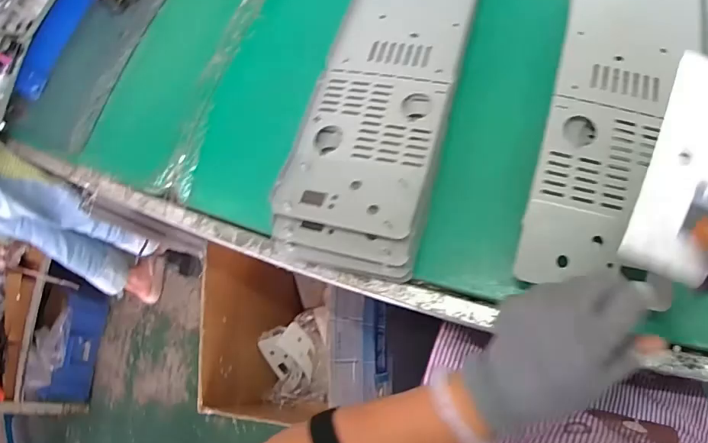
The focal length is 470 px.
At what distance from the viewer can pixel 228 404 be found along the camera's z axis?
2.872 feet

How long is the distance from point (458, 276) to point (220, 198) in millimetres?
297

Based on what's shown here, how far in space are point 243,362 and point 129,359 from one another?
2.496 ft

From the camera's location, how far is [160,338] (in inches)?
56.19

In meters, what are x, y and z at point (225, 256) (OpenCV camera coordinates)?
(-0.266, 0.073, 0.942)

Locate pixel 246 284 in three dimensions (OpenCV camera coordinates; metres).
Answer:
(-0.242, 0.139, 1.022)

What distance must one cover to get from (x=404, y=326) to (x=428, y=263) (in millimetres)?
206

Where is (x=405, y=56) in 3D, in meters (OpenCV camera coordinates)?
(0.051, -0.175, 0.476)

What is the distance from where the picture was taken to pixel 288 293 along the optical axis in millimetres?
1176

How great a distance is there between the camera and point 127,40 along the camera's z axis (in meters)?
0.698

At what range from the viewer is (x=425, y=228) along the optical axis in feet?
1.451

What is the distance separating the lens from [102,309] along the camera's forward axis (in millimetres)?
1542

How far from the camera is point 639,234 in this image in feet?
0.866

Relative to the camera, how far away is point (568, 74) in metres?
0.387

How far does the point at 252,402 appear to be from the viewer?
0.944 m
